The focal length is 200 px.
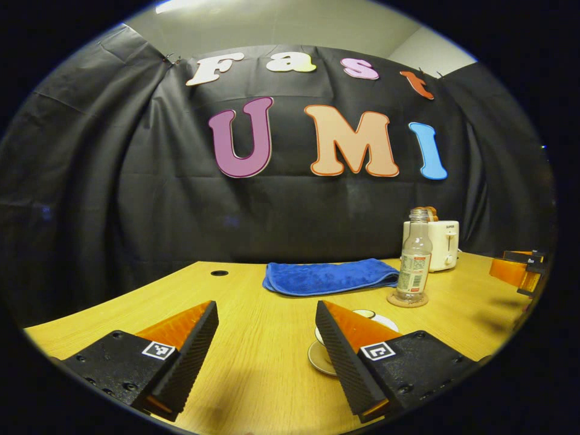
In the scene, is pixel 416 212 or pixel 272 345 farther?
pixel 416 212

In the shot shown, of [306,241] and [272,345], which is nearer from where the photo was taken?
[272,345]

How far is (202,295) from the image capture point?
0.364 m

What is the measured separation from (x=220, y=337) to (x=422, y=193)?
2.649 feet

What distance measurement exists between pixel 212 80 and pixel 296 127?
52.6 cm

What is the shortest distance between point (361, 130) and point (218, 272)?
76.0cm

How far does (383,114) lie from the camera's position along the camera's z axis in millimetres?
622

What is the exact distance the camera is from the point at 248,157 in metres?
0.629

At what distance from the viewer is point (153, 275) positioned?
1.732 ft

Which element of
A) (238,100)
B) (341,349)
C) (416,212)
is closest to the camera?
(341,349)

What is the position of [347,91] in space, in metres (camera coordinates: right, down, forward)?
(0.264, -0.601, 0.630)

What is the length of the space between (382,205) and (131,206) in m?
0.868

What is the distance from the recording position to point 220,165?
0.665m

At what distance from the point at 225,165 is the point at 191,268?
0.438m

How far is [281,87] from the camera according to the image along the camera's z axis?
644 millimetres

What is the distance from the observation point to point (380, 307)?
301 millimetres

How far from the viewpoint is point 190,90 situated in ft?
2.082

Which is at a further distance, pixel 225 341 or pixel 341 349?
pixel 225 341

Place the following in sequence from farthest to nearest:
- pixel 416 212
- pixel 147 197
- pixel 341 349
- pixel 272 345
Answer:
pixel 147 197 > pixel 416 212 > pixel 272 345 > pixel 341 349

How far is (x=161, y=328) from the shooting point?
78 millimetres

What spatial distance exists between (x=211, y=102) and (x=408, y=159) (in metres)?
0.851

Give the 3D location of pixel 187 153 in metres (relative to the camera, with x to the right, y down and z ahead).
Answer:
(-0.389, -0.286, 0.637)

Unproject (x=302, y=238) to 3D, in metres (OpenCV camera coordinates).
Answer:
(0.045, 0.086, 0.679)
